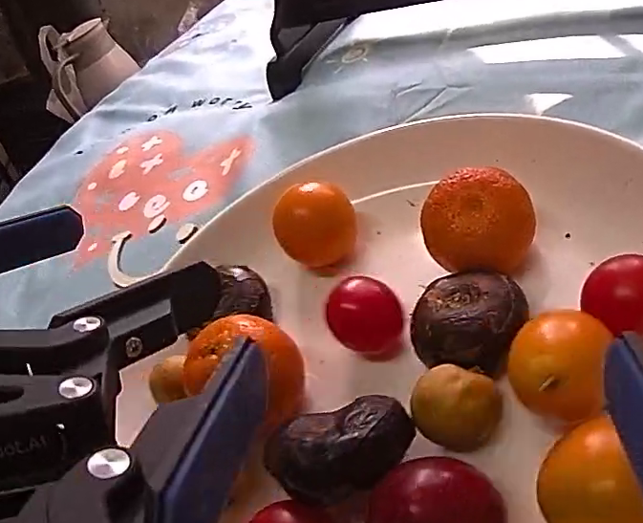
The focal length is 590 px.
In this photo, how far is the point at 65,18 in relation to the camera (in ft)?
4.69

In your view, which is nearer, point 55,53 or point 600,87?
point 600,87

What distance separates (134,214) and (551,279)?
0.28 metres

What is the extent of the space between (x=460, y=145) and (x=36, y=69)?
1514 millimetres

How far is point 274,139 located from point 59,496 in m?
0.32

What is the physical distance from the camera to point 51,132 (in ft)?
5.11

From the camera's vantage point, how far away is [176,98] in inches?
20.20

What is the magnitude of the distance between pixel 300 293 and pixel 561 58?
210mm

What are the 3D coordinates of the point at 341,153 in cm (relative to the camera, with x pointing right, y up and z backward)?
(0.9, 5.3, -28.7)

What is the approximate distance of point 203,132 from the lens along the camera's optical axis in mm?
428

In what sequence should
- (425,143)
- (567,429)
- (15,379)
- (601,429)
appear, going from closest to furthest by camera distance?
1. (15,379)
2. (601,429)
3. (567,429)
4. (425,143)

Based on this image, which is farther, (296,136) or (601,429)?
(296,136)

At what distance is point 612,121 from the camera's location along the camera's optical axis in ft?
0.89

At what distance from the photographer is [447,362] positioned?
0.19m

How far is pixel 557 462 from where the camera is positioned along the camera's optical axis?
13.9cm

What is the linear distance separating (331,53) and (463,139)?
231mm

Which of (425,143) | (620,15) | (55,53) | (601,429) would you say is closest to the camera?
(601,429)

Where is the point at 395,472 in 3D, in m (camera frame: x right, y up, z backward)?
(0.018, -0.058, -0.154)

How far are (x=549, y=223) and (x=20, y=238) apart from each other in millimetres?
215

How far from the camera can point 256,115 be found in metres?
0.42

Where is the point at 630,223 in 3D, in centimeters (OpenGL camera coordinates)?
(11.7, 1.3, -20.2)

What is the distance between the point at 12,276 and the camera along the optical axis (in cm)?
39.5

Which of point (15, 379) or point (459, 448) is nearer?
point (15, 379)
